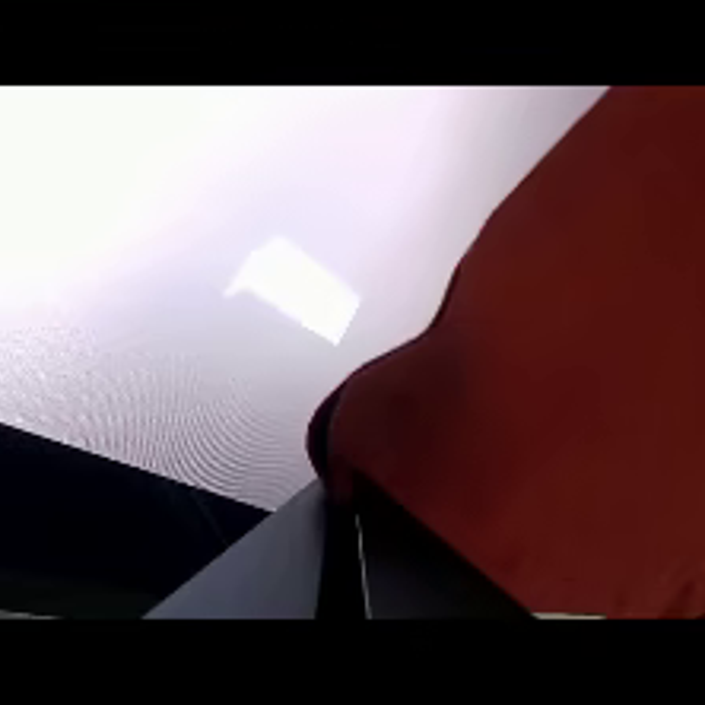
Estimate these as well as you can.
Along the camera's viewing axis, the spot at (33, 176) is 16 cm out.
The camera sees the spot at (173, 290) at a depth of 20 cm.
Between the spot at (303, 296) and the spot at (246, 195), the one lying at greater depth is the spot at (303, 296).
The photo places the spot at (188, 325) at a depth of 20 cm.
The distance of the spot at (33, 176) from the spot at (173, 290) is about 5 cm.
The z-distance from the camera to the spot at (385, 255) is 23 cm.
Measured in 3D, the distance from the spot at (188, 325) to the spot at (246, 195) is 4 cm.
